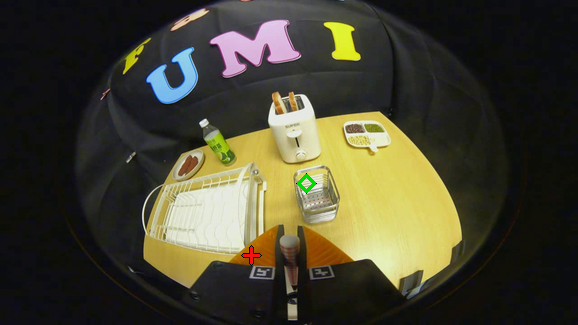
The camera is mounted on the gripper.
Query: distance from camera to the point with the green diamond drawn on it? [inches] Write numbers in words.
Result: thirteen inches
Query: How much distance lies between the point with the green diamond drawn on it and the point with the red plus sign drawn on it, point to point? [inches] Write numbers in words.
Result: eleven inches
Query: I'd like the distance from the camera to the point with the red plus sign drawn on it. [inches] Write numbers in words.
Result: three inches
